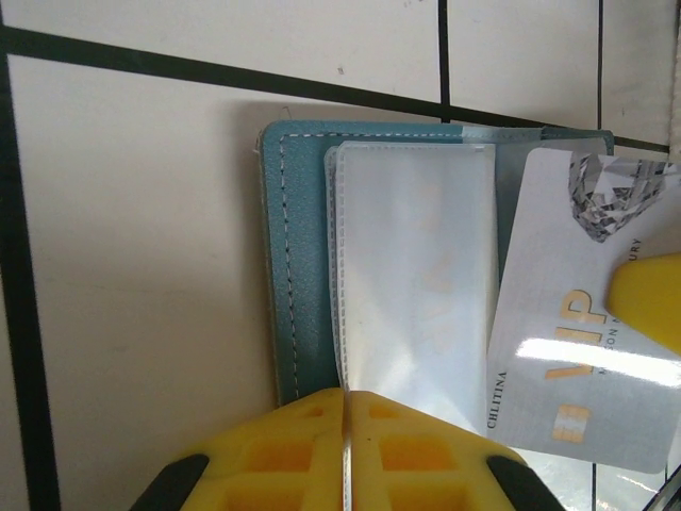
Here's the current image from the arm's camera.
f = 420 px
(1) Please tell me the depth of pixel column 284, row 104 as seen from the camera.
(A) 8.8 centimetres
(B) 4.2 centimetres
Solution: A
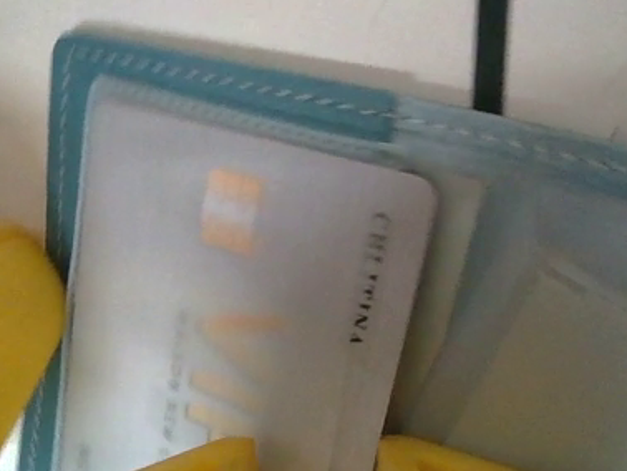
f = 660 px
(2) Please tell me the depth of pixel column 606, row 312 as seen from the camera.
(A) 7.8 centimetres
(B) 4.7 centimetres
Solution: A
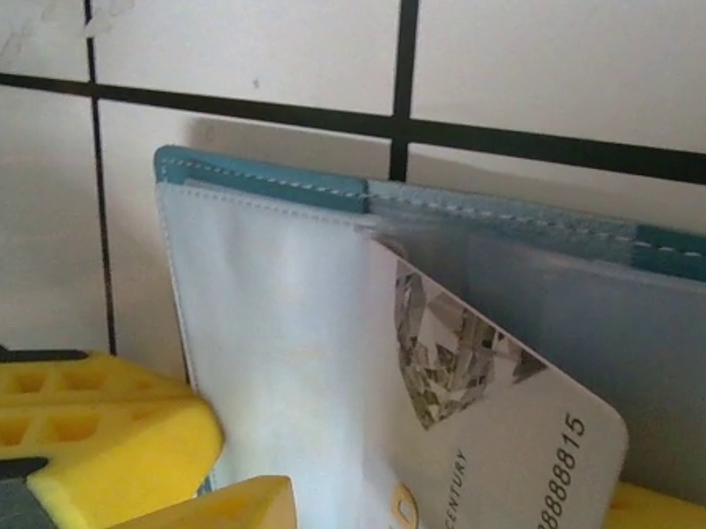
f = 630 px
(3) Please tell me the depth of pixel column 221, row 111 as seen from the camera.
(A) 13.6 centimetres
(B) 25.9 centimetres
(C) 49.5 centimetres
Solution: A
